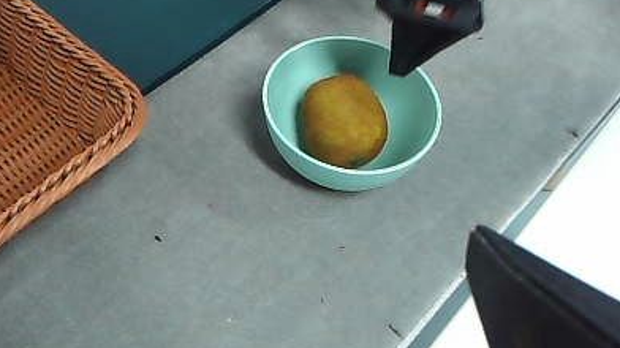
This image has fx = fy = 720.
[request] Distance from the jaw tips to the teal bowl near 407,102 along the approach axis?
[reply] 37.5cm
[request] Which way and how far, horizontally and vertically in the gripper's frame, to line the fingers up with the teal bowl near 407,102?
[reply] right: 14.5cm and down: 12.7cm
